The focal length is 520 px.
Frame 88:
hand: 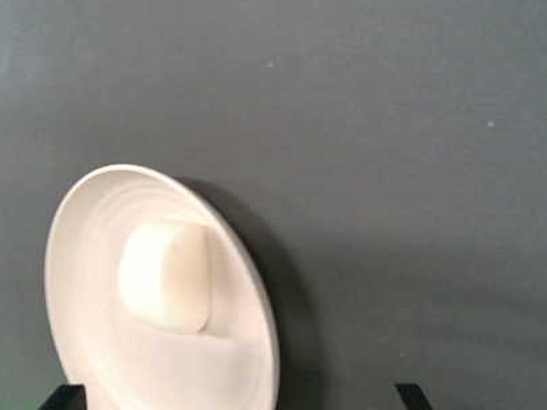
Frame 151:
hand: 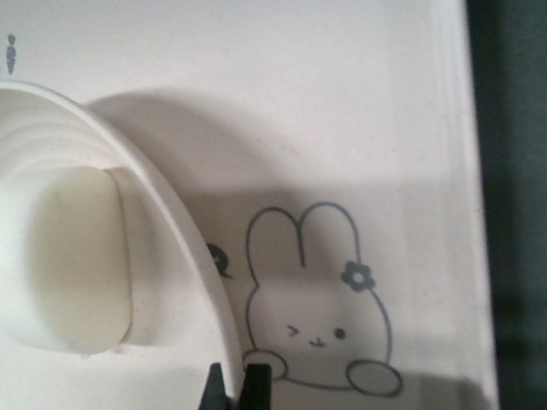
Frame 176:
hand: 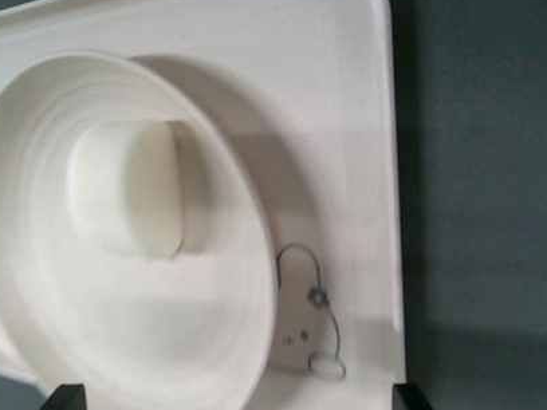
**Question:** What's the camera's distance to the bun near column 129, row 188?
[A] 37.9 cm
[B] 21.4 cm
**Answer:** [B] 21.4 cm

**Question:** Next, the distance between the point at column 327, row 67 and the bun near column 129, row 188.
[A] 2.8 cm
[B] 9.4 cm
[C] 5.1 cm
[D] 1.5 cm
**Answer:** [B] 9.4 cm

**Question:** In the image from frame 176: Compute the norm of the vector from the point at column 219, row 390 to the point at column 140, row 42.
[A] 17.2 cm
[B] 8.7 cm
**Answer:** [A] 17.2 cm

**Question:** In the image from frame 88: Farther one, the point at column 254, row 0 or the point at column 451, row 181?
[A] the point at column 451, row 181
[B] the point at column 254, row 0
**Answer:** [B] the point at column 254, row 0

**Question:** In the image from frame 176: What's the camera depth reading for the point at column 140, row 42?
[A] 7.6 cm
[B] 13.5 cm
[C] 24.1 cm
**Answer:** [C] 24.1 cm

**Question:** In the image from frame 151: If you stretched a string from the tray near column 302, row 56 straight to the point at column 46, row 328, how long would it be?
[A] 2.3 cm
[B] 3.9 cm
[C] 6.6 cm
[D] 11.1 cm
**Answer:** [D] 11.1 cm

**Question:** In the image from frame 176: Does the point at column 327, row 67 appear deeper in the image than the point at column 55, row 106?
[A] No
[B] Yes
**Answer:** [A] No

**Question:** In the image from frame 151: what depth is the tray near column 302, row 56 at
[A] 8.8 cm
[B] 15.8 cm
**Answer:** [B] 15.8 cm

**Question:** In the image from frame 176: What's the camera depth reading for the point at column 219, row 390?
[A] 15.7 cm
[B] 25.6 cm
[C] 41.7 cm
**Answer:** [B] 25.6 cm

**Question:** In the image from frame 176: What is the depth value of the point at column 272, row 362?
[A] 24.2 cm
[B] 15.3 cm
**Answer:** [A] 24.2 cm

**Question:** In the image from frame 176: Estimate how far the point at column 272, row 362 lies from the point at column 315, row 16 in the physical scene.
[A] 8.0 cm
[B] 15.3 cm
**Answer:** [B] 15.3 cm

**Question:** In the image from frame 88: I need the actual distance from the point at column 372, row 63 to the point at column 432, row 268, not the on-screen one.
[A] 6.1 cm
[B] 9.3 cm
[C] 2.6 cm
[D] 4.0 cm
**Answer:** [B] 9.3 cm

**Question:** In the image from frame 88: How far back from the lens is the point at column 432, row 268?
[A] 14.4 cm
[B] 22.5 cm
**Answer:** [B] 22.5 cm

